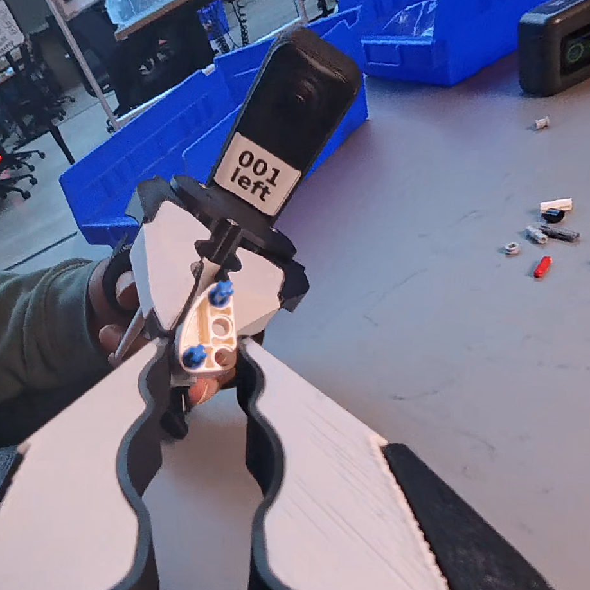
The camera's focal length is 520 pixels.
Query: What's the depth to the grey table at (560, 514)?
Result: Depth: 0.209 m.
Query: What's the depth to the point at (162, 6)?
Result: Depth: 2.656 m.
Query: What's the depth to the point at (569, 90)?
Result: Depth: 0.515 m.
Query: What's the depth to the point at (326, 11)?
Result: Depth: 2.818 m.
Query: What's the depth to the point at (107, 479)?
Result: Depth: 0.079 m.
Query: What's the depth to the point at (333, 286)?
Result: Depth: 0.395 m.
